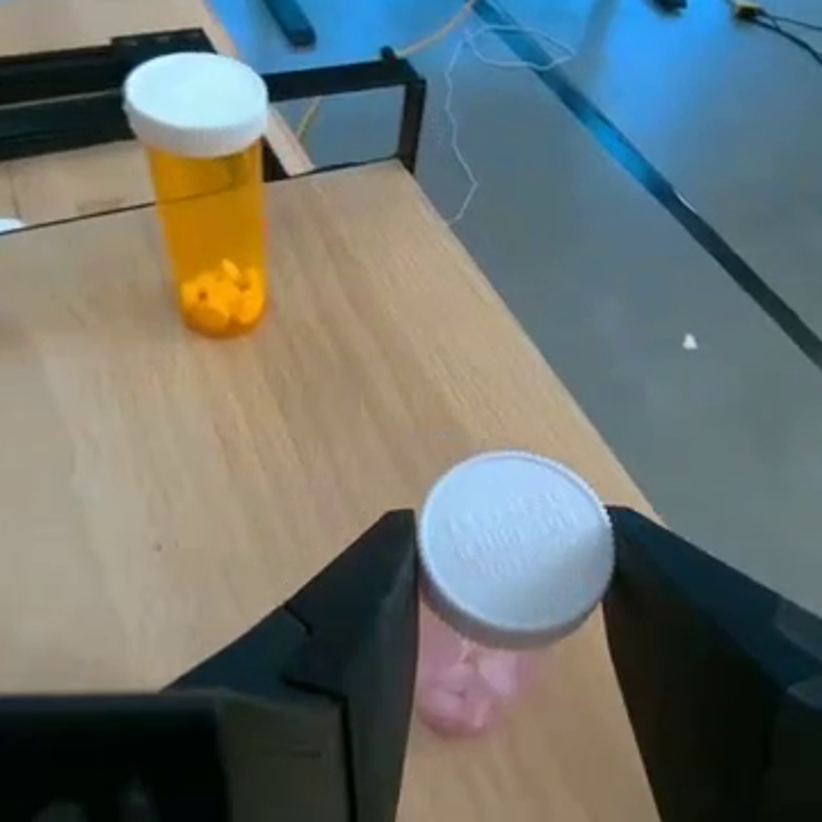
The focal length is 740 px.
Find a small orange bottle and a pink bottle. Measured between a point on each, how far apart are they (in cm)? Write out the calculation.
Small orange bottle: at (197, 106), depth ≈ 13.9 cm
Pink bottle: at (517, 551), depth ≈ 9.7 cm
Gap across the image ≈ 9.5 cm
Depth gap = 13.9 − 9.7 = 4.2 cm
Total distance = √(gap across the image² + depth gap²) = √(9.5² + 4.2²) = 10.4 cm
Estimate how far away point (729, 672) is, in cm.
6.6
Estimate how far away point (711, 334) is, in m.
1.639
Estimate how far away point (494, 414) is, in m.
0.183
